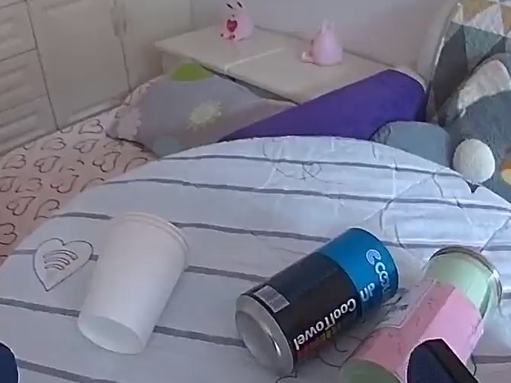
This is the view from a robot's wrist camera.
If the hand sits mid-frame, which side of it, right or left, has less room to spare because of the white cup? left
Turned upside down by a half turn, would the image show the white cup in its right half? yes
